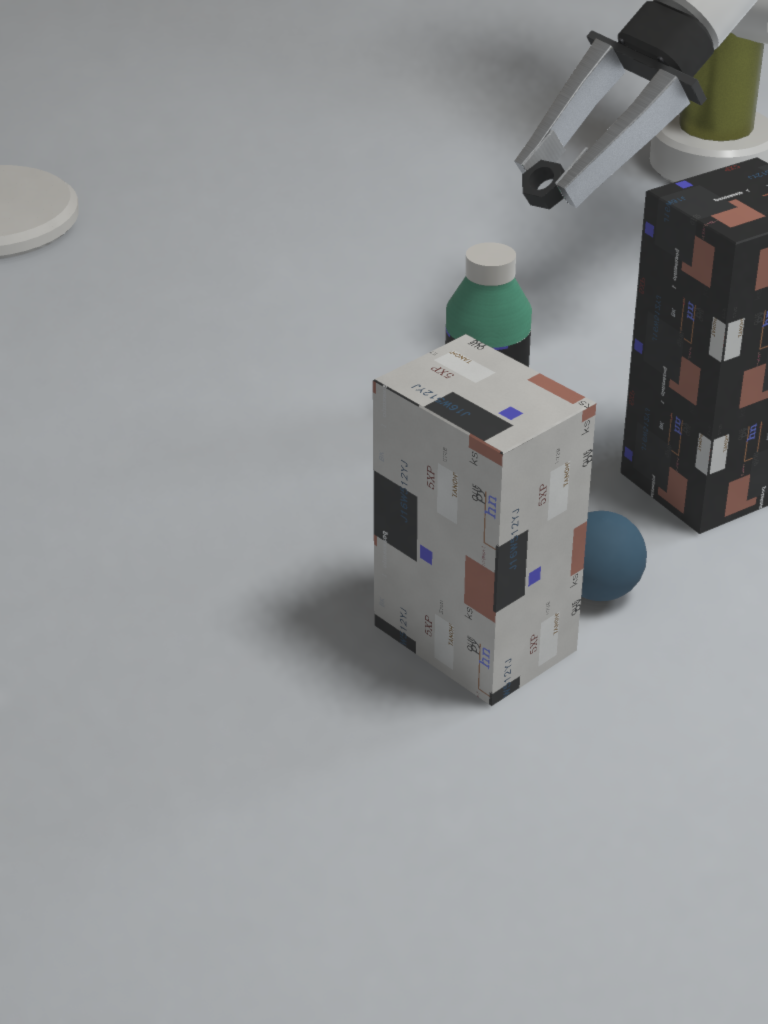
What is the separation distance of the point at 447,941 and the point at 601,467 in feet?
1.269

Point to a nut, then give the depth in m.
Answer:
(536,178), 1.134 m

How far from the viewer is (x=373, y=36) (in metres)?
1.679

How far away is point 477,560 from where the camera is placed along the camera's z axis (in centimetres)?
88.9

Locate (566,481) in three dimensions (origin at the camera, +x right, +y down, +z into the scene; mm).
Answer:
(90, -15, 888)

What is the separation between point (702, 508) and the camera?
1.041 metres

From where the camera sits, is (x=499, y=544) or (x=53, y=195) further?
(x=53, y=195)

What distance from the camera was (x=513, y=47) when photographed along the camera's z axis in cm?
165.7

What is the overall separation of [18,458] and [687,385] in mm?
411

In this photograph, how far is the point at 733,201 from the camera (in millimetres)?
980

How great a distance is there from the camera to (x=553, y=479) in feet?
2.884

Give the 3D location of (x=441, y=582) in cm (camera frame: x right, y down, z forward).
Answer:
(2.9, 3.6, 92.0)

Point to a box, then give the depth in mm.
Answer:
[702,348], 993 mm

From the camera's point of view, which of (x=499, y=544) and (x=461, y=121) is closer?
(x=499, y=544)

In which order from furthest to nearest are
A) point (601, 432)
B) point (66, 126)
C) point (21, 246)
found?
point (66, 126)
point (21, 246)
point (601, 432)

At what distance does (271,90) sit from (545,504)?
0.803m

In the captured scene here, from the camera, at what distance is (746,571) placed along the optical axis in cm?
102.5

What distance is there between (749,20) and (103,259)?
1.666ft

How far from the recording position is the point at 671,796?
88.1 centimetres
